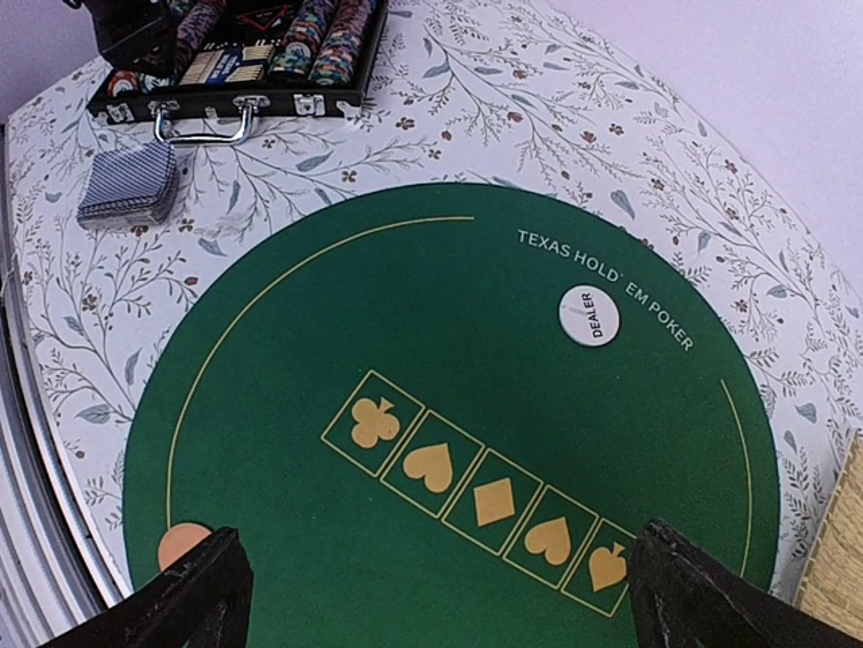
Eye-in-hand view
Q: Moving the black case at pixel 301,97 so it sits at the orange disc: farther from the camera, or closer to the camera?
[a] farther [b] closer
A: [b] closer
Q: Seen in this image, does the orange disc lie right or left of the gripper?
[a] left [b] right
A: [a] left
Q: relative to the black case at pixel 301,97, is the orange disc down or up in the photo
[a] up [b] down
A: [b] down
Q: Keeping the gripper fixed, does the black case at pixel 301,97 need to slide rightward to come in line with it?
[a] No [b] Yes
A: [b] Yes
